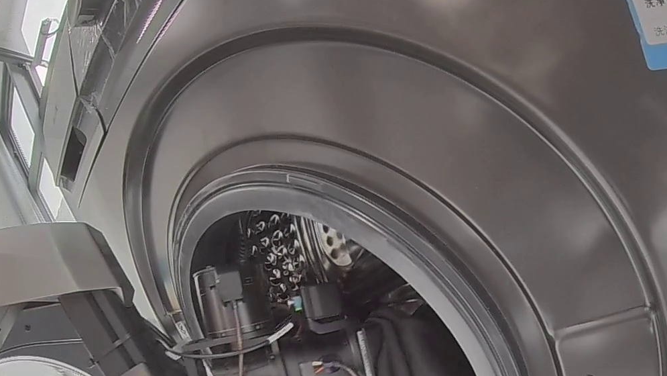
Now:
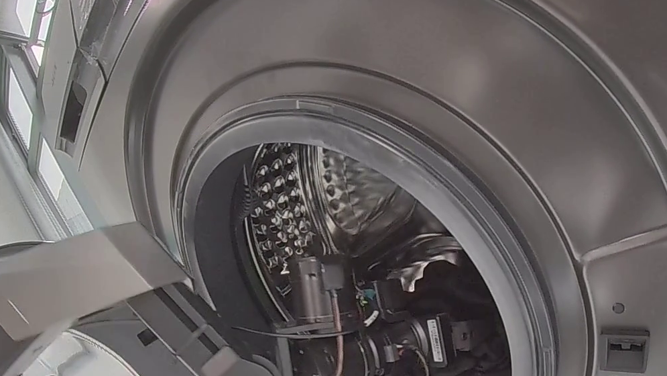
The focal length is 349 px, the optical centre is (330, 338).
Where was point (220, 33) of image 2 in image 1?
[213, 99]
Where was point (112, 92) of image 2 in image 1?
[111, 143]
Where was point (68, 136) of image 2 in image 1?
[68, 175]
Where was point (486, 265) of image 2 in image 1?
[463, 336]
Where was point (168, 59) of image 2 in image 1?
[164, 117]
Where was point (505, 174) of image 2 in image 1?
[482, 254]
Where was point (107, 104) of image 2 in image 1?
[106, 152]
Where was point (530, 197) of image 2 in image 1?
[506, 277]
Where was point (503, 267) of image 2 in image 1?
[480, 338]
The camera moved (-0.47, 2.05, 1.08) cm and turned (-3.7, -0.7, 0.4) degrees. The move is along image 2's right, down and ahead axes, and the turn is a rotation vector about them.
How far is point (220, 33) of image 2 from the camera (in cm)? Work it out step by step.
Same point in image 1: (213, 99)
Lens distortion: too large to triangulate
Depth: about 13.8 cm
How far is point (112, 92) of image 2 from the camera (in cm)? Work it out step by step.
Same point in image 1: (111, 143)
Lens distortion: too large to triangulate
Depth: about 20.8 cm
